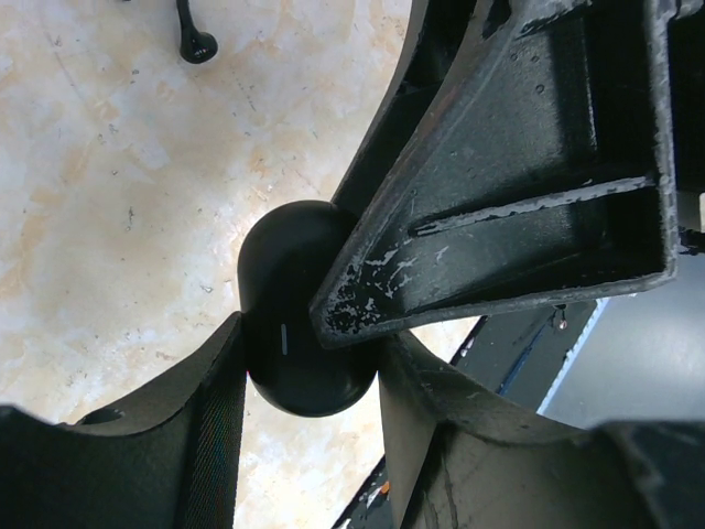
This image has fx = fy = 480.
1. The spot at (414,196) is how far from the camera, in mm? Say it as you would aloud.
One hundred five millimetres.
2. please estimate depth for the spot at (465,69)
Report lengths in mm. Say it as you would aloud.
Ninety-six millimetres.
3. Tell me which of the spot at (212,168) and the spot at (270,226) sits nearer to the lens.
The spot at (270,226).
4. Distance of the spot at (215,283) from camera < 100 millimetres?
No.
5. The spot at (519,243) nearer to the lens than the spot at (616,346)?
Yes.
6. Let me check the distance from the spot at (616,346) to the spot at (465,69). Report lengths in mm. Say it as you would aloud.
Five hundred nine millimetres.
